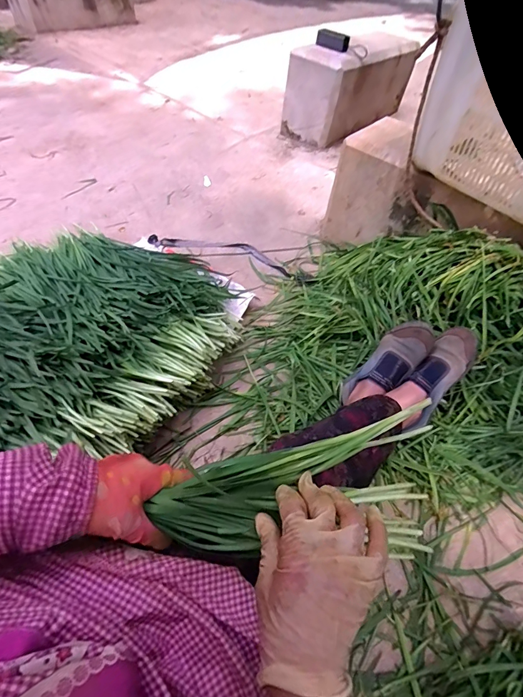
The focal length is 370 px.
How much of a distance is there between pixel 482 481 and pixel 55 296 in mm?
899

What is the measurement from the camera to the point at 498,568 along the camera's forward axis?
62.3 centimetres

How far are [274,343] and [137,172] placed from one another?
2.881ft

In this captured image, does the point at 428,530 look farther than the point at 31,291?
No

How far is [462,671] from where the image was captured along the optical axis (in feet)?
1.687

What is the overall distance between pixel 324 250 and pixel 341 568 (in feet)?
3.167

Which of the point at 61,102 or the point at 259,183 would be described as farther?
the point at 61,102

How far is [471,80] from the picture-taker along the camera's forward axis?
2.177ft

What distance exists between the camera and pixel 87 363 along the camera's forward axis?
24.93 inches

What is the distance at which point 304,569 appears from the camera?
0.855ft

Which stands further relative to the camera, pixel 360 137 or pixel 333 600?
pixel 360 137

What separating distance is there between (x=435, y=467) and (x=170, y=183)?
1.189 metres

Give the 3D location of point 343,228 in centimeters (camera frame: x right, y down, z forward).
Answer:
(23.8, -35.1, 106.9)

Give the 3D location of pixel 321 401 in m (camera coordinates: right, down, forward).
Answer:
(0.122, 0.108, 0.751)

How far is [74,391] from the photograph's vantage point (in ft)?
1.980

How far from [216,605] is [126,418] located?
1.123ft

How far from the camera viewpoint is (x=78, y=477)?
315 millimetres

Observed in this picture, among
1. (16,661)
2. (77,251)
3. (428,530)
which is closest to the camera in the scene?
(16,661)

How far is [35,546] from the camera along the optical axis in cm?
30.2

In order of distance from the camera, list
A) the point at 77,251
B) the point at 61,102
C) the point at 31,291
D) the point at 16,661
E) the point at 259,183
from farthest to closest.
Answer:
the point at 61,102 → the point at 259,183 → the point at 77,251 → the point at 31,291 → the point at 16,661

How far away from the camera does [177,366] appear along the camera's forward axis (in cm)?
72.1

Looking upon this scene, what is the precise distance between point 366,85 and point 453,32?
0.893 meters

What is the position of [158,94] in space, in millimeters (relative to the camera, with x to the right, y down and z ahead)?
(-461, -1136, 1643)
